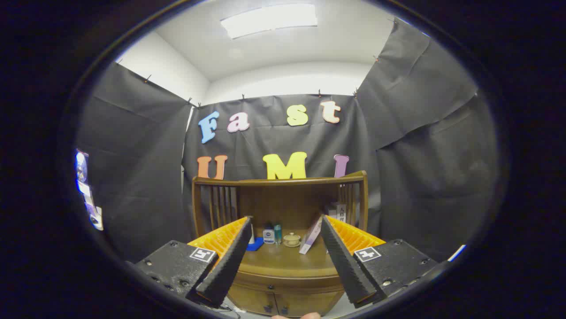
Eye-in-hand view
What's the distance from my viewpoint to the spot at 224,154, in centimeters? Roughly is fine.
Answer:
roughly 116 cm
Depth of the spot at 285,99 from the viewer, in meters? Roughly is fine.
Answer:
roughly 1.28 m
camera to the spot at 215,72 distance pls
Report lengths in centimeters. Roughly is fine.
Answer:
roughly 195 cm
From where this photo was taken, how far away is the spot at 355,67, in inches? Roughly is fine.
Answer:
roughly 64 in
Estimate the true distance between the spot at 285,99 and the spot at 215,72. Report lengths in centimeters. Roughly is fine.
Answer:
roughly 199 cm
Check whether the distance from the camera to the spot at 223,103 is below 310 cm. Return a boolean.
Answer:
true
